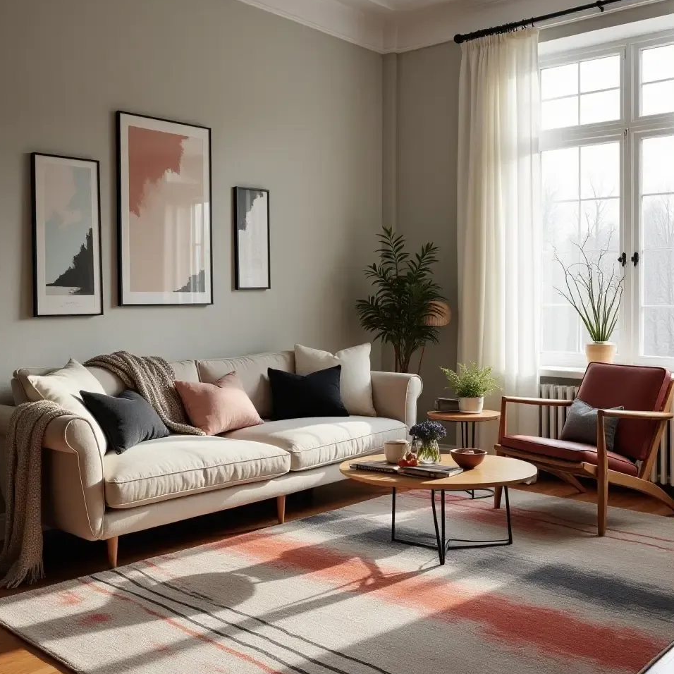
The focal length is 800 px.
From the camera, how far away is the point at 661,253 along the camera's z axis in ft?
16.5

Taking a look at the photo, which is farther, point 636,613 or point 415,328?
point 415,328

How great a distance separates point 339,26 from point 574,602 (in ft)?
14.3

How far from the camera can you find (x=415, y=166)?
20.0 feet

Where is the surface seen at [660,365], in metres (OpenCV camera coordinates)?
(2.06, 0.18, 5.07)

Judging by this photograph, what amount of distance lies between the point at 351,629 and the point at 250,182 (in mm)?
3227

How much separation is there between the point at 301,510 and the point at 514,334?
1935mm

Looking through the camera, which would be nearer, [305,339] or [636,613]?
[636,613]

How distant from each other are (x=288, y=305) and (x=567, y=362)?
1955mm

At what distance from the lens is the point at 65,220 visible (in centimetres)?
421

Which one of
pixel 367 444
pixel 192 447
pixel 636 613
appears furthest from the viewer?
pixel 367 444

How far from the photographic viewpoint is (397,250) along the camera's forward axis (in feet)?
19.7

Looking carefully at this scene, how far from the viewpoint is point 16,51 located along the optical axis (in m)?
4.01

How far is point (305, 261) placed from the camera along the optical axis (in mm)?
5650

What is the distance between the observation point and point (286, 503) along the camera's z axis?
4.73 m

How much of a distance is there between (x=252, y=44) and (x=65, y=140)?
157 centimetres

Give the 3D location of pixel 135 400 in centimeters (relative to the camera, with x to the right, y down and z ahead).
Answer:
(-98, 31, 390)

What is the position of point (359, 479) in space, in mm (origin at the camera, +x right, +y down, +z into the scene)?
(100, 622, 3495)

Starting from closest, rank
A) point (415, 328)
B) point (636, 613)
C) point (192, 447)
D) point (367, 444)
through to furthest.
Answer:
point (636, 613) → point (192, 447) → point (367, 444) → point (415, 328)

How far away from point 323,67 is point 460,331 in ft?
6.96

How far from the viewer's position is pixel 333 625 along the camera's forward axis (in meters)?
2.83

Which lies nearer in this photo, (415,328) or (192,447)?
(192,447)

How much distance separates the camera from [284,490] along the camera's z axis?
410 centimetres
